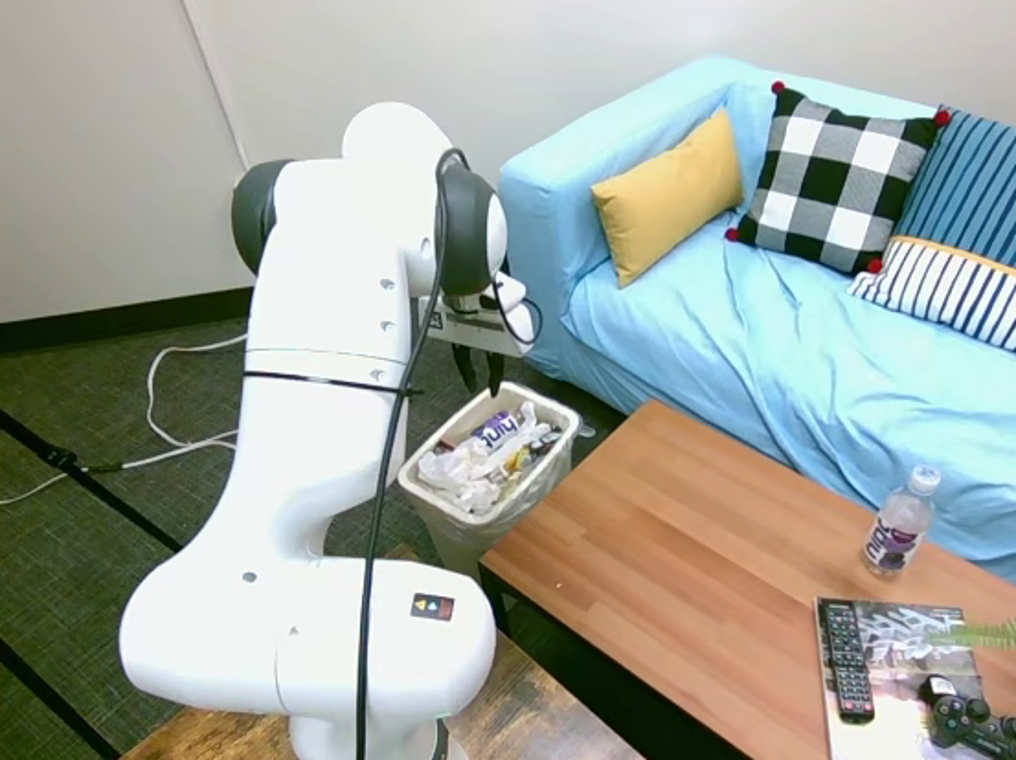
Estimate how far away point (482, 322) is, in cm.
111.0
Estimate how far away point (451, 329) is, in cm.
114.9
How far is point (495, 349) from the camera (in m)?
1.13
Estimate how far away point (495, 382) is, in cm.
118.1
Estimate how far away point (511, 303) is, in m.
1.06
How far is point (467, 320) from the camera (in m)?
1.12
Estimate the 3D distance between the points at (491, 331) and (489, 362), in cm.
6.6
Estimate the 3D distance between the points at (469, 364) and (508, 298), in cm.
17.0
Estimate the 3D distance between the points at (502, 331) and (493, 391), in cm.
12.8
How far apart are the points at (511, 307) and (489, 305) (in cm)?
3.3
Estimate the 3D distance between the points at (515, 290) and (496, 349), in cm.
9.9
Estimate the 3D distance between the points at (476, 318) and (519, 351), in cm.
8.6
